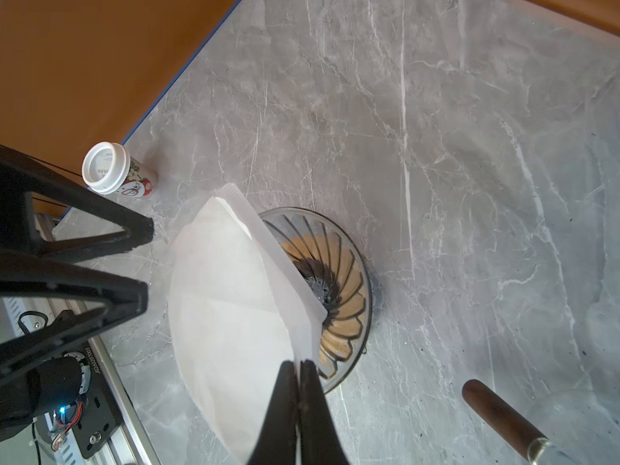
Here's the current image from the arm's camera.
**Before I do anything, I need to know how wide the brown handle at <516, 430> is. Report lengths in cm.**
The brown handle at <516, 430>: about 2.1 centimeters.

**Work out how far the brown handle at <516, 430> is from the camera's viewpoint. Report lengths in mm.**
It's roughly 184 millimeters from the lens.

